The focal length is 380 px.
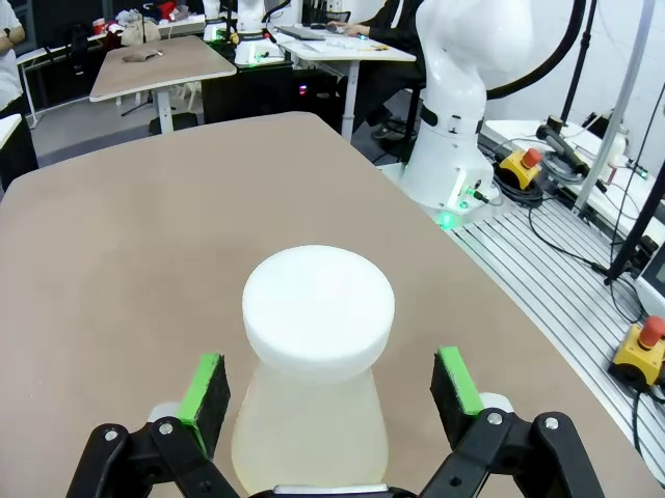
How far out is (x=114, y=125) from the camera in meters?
2.779

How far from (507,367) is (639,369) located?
0.318m

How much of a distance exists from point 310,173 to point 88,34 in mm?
3701

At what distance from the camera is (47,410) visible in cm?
22.6

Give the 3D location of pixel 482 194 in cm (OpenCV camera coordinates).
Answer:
(31.1, -12.6, 71.8)

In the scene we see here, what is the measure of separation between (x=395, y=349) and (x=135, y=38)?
3.382 metres

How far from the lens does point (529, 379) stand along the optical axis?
0.946 ft

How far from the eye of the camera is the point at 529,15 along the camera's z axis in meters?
0.432

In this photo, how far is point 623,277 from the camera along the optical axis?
23.60 inches

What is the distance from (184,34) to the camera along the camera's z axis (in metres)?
2.680

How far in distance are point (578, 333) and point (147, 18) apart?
372.4cm

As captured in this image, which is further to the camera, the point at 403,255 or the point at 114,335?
the point at 403,255

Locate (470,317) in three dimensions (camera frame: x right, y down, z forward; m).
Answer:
(0.134, 0.059, 0.340)

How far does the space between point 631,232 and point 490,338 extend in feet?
1.271

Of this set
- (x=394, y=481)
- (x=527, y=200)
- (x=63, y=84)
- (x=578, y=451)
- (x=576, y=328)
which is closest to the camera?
(x=578, y=451)

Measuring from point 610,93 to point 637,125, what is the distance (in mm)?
367

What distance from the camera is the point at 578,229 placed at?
2.332ft

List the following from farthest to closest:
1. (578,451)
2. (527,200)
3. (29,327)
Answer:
(527,200) > (29,327) > (578,451)

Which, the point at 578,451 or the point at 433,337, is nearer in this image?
the point at 578,451

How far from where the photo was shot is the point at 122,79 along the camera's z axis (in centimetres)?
128.4

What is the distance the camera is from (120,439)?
83mm

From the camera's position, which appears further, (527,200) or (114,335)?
(527,200)

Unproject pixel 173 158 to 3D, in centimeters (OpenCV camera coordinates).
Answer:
(-24.3, -15.2, 53.4)
